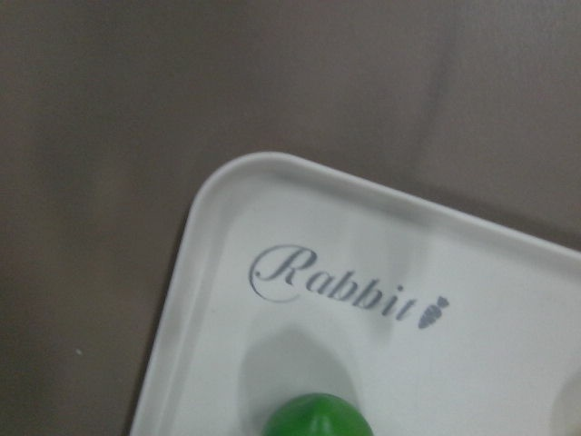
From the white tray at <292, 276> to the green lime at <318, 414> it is six centimetres.
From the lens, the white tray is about nineteen centimetres away.
